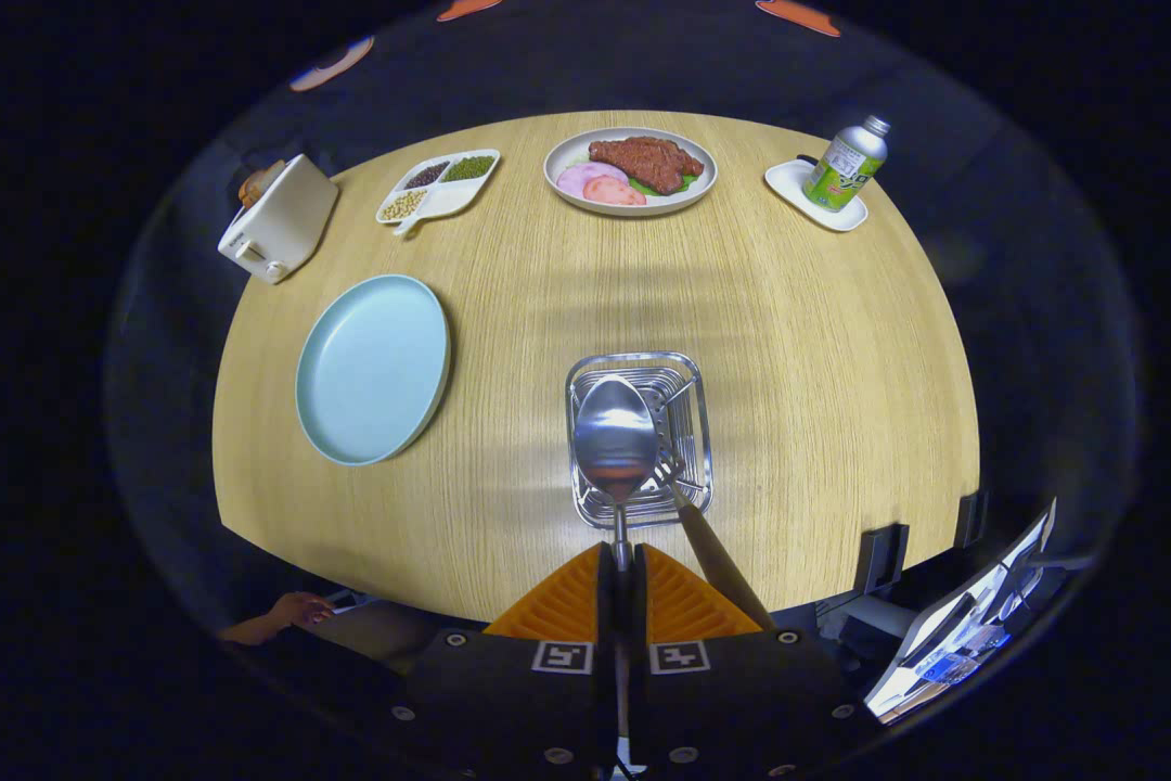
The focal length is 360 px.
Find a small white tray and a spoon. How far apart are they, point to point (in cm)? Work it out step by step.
Small white tray: pixel (785, 177), depth ≈ 33.9 cm
Spoon: pixel (617, 437), depth ≈ 15.2 cm
Gap in the image plane ≈ 42.0 cm
Depth gap = 33.9 − 15.2 = 18.7 cm
Total distance = √(gap in the image plane² + depth gap²) = √(42.0² + 18.7²) = 46.0 cm
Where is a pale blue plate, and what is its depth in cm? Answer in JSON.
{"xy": [376, 354], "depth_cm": 29.1}
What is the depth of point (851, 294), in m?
0.306
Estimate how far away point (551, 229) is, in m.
0.325
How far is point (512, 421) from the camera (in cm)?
29.1
